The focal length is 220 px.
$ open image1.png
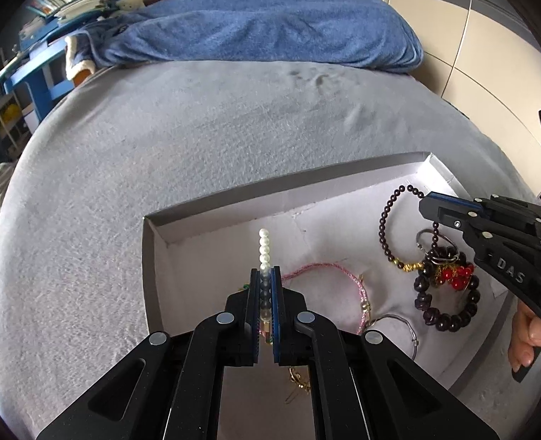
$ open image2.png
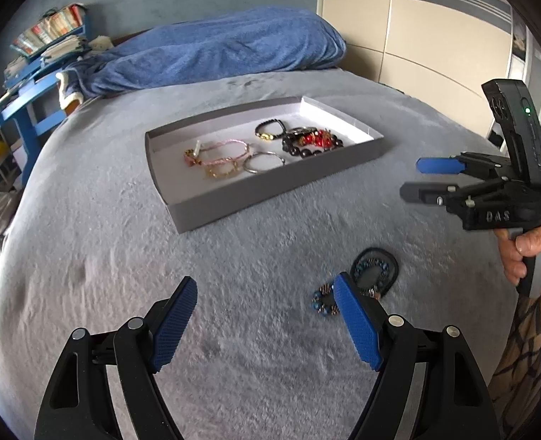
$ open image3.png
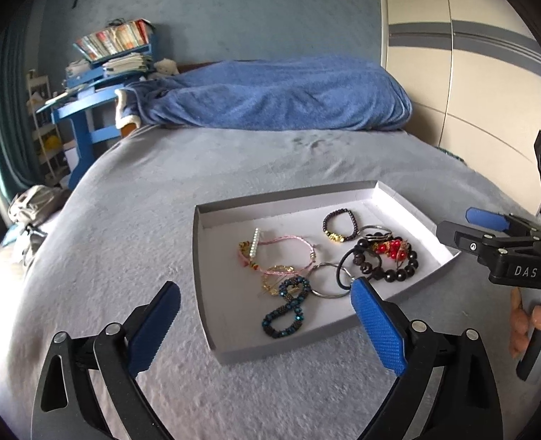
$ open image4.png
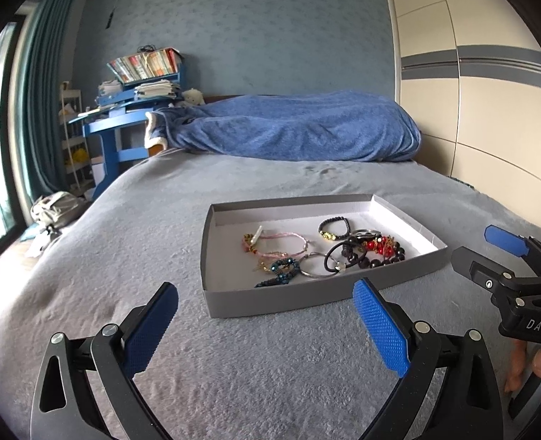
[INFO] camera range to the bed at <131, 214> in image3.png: 0.303 meters.
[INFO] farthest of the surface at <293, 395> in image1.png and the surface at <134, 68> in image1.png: The surface at <134, 68> in image1.png.
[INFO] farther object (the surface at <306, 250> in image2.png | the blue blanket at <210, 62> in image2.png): The blue blanket at <210, 62> in image2.png.
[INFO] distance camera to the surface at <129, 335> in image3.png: 0.060 meters.
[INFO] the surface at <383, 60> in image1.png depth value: 0.575 meters.
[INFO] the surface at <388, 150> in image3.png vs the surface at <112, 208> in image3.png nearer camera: The surface at <112, 208> in image3.png.
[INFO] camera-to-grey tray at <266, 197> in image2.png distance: 0.211 meters.
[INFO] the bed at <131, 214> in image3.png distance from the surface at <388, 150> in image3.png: 0.738 meters.
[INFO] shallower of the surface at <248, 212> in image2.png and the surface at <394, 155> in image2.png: The surface at <248, 212> in image2.png.
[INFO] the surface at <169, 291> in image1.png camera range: 0.122 meters.
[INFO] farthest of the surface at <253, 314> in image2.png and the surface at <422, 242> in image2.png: The surface at <422, 242> in image2.png.
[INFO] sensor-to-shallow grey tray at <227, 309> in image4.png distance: 0.170 meters.
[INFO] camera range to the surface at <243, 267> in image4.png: 0.245 meters.
